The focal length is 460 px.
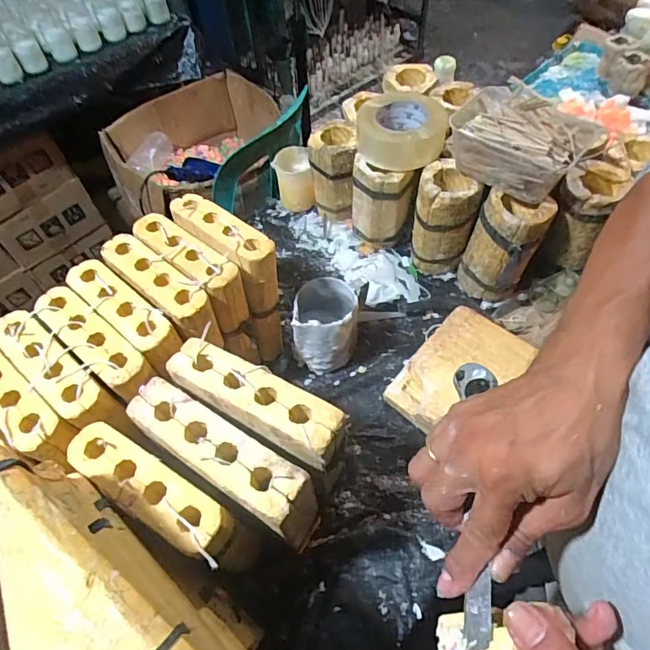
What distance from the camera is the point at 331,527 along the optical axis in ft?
1.80

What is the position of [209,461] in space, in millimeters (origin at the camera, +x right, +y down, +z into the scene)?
(-101, 119, 401)

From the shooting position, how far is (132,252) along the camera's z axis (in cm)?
53.9

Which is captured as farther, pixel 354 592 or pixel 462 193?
pixel 462 193

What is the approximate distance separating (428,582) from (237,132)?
1357 millimetres

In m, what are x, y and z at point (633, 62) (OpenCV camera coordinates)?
(0.688, -0.585, 1.024)

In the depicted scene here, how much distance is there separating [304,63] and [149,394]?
201.5 cm

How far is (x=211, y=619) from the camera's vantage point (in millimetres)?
366

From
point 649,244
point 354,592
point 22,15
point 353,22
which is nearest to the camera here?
point 649,244

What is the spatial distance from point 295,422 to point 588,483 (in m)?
0.25

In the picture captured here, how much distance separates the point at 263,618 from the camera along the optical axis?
1.624 ft

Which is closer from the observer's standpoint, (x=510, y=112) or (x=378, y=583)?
(x=378, y=583)

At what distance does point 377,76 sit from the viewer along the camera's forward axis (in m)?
2.32

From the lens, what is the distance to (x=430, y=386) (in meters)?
0.59

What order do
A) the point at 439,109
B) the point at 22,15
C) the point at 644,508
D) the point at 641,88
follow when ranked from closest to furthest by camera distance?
the point at 644,508
the point at 439,109
the point at 641,88
the point at 22,15

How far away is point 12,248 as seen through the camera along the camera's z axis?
145.0 centimetres

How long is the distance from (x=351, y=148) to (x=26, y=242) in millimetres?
1248

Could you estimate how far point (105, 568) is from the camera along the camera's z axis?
272 mm

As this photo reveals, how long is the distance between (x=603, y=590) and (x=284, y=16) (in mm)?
1981

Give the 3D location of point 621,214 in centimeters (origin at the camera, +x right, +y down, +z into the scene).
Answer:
(23.2, -8.7, 35.9)

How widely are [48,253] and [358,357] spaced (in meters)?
1.32

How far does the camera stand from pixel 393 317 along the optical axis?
0.71m

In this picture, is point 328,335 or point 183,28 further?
point 183,28
